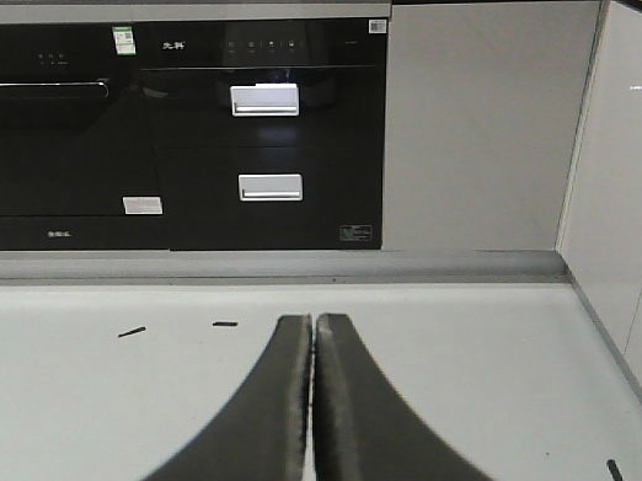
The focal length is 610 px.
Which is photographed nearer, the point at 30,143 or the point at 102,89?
the point at 102,89

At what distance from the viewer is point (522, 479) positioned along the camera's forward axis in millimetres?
1158

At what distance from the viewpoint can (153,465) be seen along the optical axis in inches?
47.21

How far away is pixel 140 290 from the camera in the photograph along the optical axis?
5.658 ft

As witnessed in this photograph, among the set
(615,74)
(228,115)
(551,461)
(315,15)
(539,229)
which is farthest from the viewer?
(539,229)

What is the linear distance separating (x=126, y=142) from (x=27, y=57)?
292 mm

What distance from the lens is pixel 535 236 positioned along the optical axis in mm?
1647

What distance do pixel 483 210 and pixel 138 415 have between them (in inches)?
38.25

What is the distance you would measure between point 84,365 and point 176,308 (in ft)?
0.92

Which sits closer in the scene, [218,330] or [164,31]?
[164,31]

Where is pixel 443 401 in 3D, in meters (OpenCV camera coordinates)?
(0.260, 0.343, 1.332)

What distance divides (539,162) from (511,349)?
465mm

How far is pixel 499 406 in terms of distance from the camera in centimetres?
131.6

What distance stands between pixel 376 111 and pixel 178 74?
483 mm

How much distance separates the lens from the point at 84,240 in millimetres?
1694

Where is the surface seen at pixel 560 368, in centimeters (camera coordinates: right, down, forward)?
(53.7, 28.7, 141.0)

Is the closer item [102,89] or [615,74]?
[615,74]

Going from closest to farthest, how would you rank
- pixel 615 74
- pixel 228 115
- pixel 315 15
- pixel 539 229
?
pixel 615 74, pixel 315 15, pixel 228 115, pixel 539 229

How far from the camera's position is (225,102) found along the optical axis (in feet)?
4.84

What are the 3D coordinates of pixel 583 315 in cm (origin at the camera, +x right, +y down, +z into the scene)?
(66.1, 18.8, 157.4)

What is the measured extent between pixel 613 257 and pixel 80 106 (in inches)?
49.95

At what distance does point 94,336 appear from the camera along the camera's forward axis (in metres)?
1.56

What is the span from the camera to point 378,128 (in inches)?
59.05
